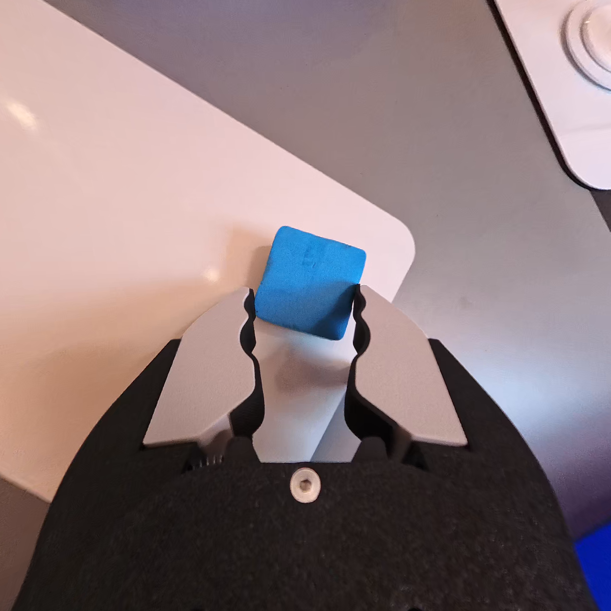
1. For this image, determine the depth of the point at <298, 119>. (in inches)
6.9in
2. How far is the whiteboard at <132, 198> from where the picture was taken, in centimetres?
15.3cm
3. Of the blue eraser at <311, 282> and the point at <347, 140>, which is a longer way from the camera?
the point at <347, 140>
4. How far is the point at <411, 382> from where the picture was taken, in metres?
0.075m
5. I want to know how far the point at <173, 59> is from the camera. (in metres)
0.169m
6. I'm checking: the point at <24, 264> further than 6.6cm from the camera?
yes
